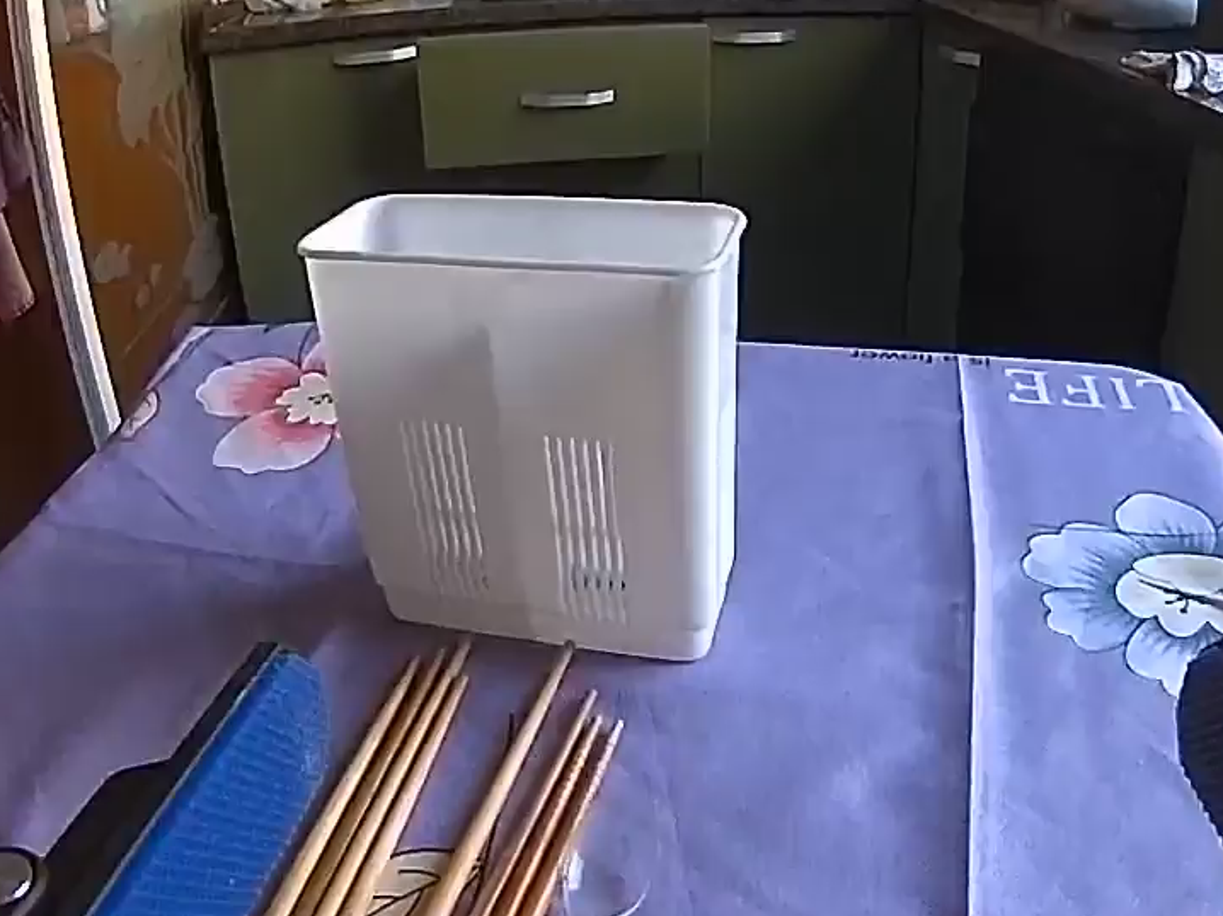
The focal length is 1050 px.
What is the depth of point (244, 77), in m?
1.61
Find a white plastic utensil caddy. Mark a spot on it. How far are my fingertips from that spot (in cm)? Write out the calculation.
Where the fingertips would meet: pixel (748, 659), depth ≈ 12.9 cm
White plastic utensil caddy: pixel (535, 363), depth ≈ 32.1 cm
Ahead = object depth - fingertip depth = 32.1 - 12.9 = 19.2 cm
Right of the fingertips ≈ -6.4 cm
Down from the fingertips ≈ -3.9 cm
Total distance = √(ahead² + right² + down²) = √(19.2² + (-6.4)² + (-3.9)²) = 20.6 cm
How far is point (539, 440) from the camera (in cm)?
33.5
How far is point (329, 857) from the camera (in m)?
0.28
